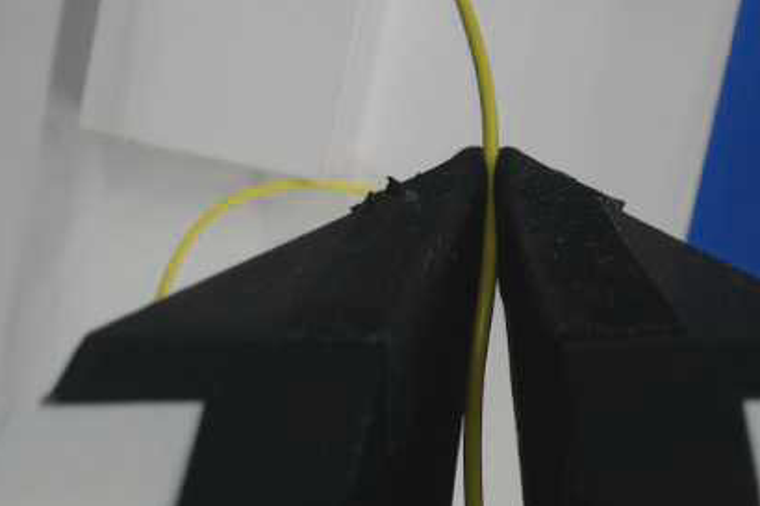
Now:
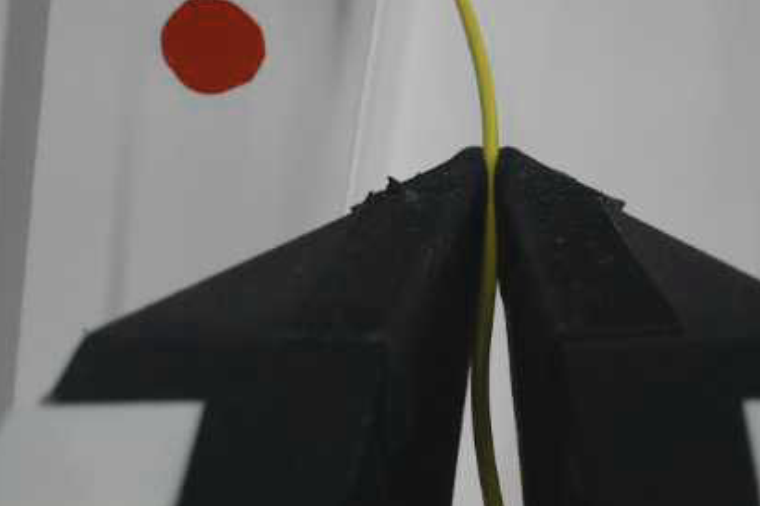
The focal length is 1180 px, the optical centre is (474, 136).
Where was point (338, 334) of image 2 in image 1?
on the gripper
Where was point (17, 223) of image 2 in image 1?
out of view
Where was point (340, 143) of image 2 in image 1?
out of view
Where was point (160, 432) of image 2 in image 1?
on the gripper
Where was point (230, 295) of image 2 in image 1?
on the gripper
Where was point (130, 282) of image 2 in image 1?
out of view
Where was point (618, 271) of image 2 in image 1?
on the gripper
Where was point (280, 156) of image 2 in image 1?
out of view
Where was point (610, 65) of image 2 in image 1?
out of view
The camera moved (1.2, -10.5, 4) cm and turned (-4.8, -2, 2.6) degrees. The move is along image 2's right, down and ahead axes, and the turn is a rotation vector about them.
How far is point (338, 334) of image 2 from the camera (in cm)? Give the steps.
Match in image 1: it moves with the camera, so can't triangulate
Depth by eye ≈ 7.8 cm
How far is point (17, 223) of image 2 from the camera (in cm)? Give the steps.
Match in image 1: out of view, so can't triangulate
Depth by eye ≈ 22.5 cm
